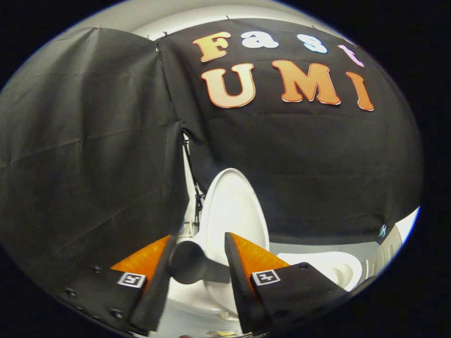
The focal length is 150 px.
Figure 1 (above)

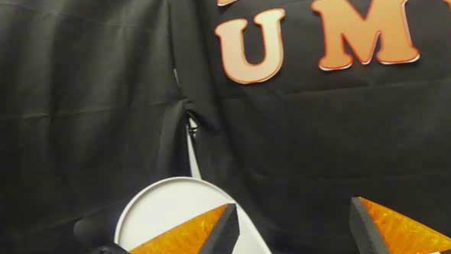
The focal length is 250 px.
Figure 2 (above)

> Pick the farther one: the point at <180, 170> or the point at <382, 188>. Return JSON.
{"result": "point at <180, 170>"}
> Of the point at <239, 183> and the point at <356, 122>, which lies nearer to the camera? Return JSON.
{"result": "point at <356, 122>"}
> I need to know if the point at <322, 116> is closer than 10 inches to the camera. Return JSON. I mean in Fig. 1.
{"result": false}
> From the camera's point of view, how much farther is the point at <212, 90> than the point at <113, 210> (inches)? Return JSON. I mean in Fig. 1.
{"result_in": 12.1}
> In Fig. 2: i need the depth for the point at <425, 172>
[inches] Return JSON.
{"result_in": 26.5}
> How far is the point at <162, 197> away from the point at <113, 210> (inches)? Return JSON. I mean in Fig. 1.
{"result_in": 12.4}
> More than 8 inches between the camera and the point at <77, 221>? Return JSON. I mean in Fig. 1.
{"result": true}
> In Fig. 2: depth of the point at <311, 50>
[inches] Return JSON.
{"result_in": 32.7}
